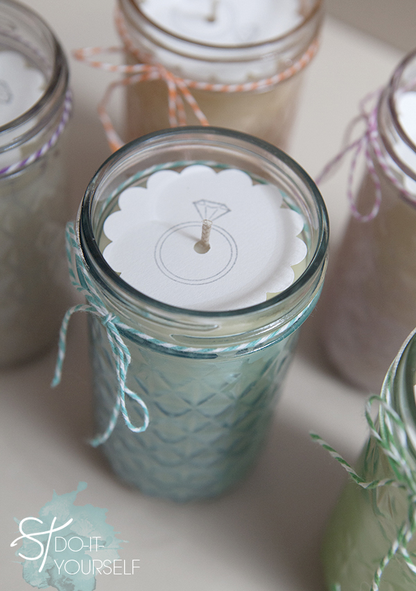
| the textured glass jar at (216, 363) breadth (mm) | 61 |
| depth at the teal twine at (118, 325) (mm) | 269 |
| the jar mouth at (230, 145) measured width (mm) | 72 |
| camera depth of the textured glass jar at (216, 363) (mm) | 274 |
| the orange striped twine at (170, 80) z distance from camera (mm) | 335 |
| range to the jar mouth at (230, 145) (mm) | 304 |
